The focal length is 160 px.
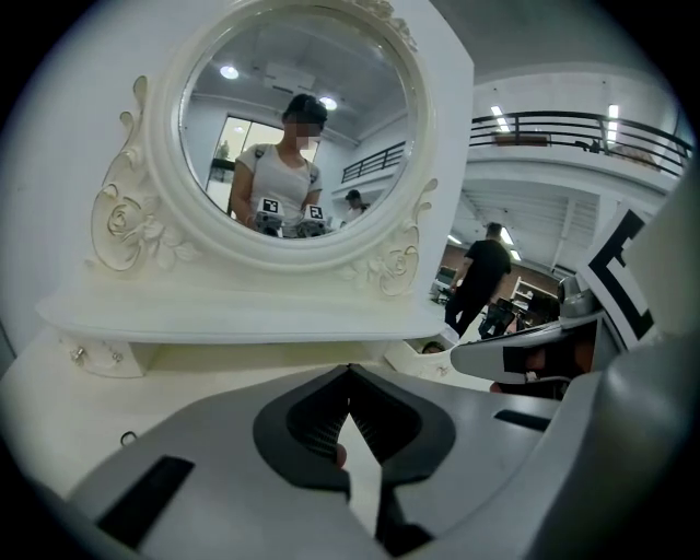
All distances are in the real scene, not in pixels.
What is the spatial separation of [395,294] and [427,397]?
13.85 inches

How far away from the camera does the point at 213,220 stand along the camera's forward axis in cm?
18.1

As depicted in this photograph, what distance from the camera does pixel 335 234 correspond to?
0.286 meters

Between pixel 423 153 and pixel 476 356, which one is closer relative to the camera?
pixel 476 356

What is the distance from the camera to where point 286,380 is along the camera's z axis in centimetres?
8.2

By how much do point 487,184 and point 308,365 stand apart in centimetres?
304.9

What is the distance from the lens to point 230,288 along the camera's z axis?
0.233 m

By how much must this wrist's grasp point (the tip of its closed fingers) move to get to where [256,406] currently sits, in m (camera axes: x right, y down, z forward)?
(-0.047, 0.000, -0.055)

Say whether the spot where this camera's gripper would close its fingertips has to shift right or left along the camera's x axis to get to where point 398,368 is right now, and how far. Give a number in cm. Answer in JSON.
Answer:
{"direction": "right", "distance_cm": 8.2}

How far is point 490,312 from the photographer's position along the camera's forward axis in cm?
245.4

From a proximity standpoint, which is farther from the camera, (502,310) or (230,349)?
(502,310)

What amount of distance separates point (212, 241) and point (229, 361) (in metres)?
0.180

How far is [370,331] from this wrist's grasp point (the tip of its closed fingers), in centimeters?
13.7

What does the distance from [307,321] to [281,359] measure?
3.86 inches

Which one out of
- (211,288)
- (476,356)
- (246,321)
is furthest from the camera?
(211,288)

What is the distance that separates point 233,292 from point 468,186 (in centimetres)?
326.2

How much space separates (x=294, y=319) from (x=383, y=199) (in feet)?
0.944

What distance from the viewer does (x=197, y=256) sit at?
0.194m

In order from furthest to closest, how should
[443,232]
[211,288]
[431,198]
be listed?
1. [443,232]
2. [431,198]
3. [211,288]

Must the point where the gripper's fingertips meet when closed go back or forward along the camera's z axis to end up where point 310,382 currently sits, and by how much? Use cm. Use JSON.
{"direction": "back", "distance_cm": 2.9}

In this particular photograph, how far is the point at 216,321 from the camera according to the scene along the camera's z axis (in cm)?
15.9

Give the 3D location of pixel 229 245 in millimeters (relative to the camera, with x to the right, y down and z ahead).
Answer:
(-170, -52, 203)

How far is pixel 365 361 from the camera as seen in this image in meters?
0.309

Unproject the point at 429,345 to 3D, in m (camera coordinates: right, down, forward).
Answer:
(0.169, 0.133, 0.318)

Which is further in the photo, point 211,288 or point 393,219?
point 393,219

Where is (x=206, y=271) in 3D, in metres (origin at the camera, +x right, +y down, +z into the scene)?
(-0.218, -0.016, 0.207)

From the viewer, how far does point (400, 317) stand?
0.330m
